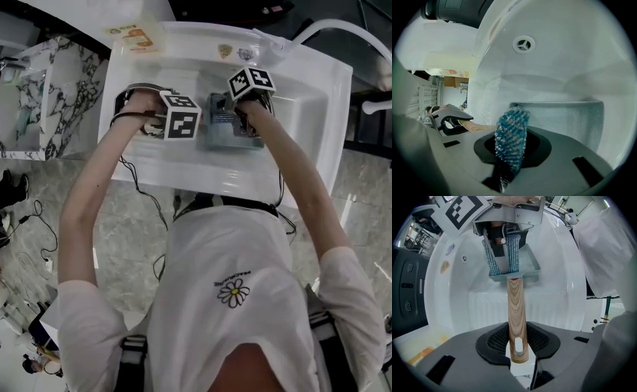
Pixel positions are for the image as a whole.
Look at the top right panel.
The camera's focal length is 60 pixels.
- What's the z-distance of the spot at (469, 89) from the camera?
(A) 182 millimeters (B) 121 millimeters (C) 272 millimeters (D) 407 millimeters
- C
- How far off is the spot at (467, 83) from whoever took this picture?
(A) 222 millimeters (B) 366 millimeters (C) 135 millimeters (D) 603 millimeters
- D
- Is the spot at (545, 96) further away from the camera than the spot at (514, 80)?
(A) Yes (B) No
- B
